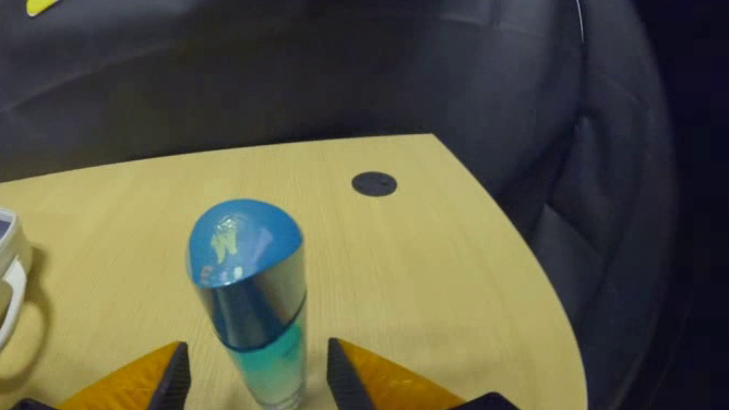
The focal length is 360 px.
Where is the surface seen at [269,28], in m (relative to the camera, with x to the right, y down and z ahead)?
(-0.130, -0.323, 0.498)

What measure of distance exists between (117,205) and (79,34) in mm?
377

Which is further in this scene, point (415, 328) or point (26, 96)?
point (26, 96)

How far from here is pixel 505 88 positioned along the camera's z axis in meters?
0.63

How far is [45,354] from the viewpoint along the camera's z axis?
7.91 inches

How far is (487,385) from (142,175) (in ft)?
1.90

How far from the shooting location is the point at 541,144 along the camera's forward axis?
722mm

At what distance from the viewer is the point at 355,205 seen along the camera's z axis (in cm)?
43.1

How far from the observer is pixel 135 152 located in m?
0.58

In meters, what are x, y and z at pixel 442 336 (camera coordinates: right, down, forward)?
(0.070, 0.117, 0.272)

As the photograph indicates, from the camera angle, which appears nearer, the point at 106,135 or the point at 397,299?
the point at 397,299

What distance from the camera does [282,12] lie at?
0.48 m

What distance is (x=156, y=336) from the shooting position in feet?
0.81

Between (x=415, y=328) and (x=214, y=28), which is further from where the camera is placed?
(x=214, y=28)

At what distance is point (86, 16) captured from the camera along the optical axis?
399mm

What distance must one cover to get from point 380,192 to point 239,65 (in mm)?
332

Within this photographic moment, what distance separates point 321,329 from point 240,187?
275mm
